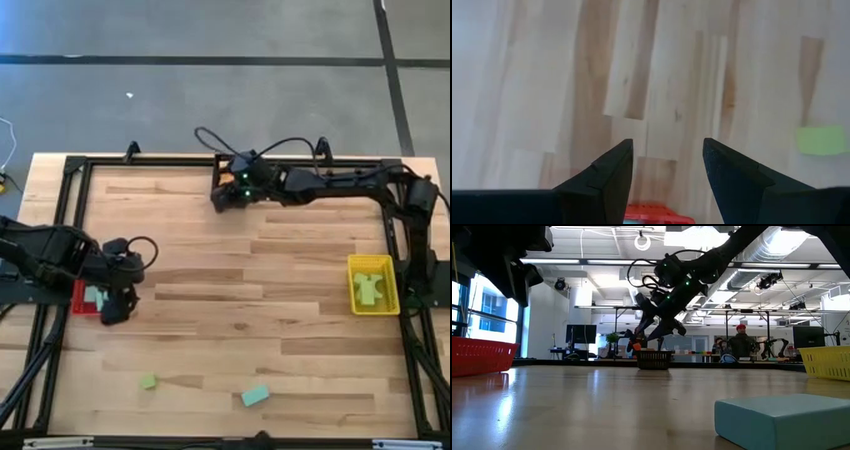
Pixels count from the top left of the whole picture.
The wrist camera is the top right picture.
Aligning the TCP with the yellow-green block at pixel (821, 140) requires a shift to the right.
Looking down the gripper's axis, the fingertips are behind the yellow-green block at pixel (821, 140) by 9.1 centimetres.
